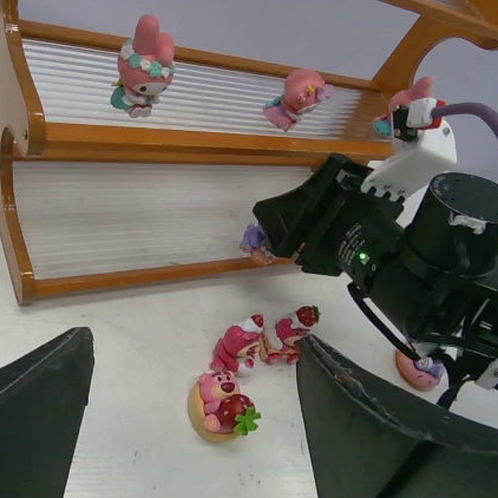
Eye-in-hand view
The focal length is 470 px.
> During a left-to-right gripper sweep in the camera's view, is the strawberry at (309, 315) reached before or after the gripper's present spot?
After
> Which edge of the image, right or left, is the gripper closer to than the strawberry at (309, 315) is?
Left
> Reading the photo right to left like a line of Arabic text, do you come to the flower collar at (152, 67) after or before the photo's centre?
After
